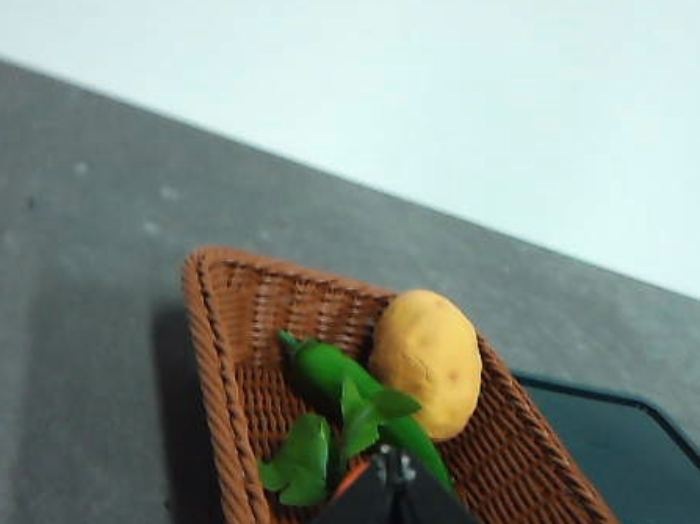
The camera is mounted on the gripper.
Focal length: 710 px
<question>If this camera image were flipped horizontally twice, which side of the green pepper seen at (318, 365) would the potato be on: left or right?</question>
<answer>Right.</answer>
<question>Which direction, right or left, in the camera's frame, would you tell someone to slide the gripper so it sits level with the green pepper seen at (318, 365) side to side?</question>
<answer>Left.</answer>
